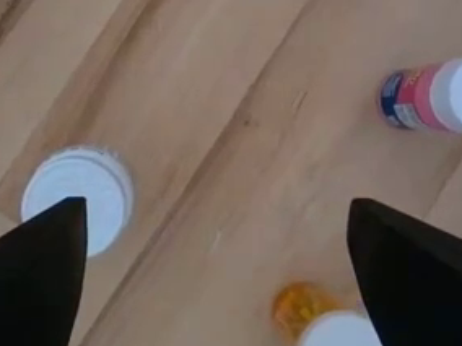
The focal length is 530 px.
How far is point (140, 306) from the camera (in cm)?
32.1
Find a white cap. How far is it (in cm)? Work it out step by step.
Location: (82, 171)
Endpoints: (35, 170), (127, 220)
Size in pixels = √((127 − 35)² + (220 − 170)²) = 105 px
Physical size ≈ 4.4 cm
Depth = focal length × physical size / size in pixels = 530 × 4.4 / 105 = 22.2 cm
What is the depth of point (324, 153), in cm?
32.9
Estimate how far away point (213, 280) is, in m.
0.325
